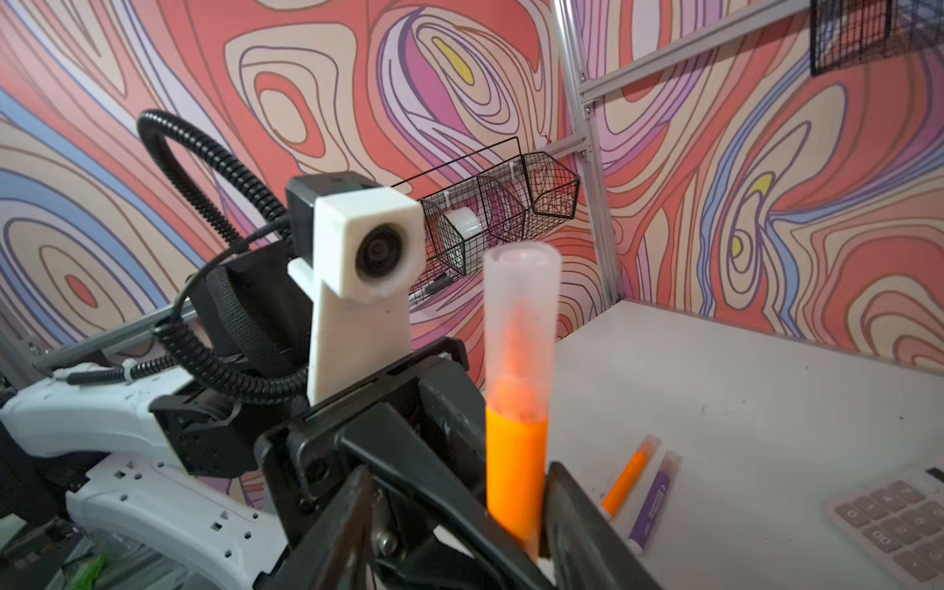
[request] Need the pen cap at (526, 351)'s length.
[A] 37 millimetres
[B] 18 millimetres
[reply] A
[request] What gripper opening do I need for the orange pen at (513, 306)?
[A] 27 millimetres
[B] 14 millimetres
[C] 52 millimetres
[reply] B
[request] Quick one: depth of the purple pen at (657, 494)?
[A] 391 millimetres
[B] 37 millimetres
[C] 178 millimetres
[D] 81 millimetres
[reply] A
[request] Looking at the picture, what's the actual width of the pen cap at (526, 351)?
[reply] 15 millimetres
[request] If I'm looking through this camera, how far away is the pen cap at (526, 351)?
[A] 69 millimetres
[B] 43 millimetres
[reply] A
